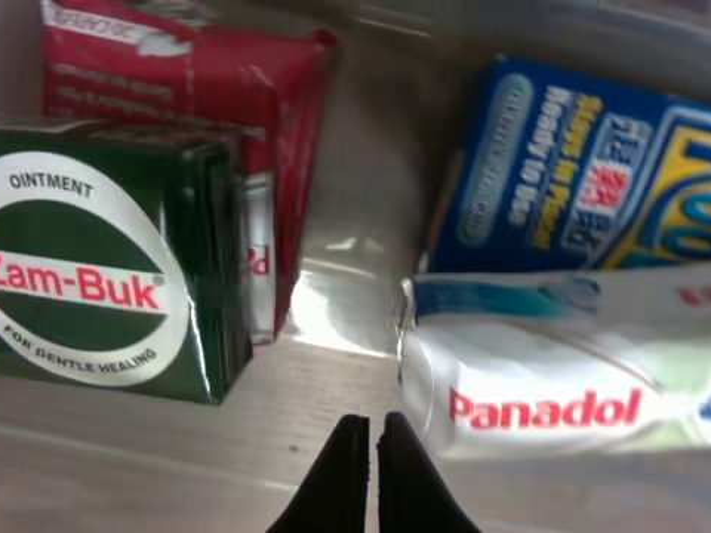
The depth of the blue packet located at (627, 165) is 4.9 inches.
The range from the camera to the Panadol pack located at (582, 391) is 4.3 inches.
In camera coordinates, the red box located at (184, 89) has a depth of 4.4 inches.
Along the camera's viewing axis, the green Zam-Buk ointment box located at (86, 282) is 3.9 inches out.
Relative to the camera, the spot at (43, 387) sits at a depth of 7.7 inches.
The spot at (199, 320) is at a depth of 4.1 inches.
From where the picture was taken, the spot at (48, 208) is about 3.7 inches away.
Judging by eye, the spot at (34, 136) is 3.5 inches from the camera.
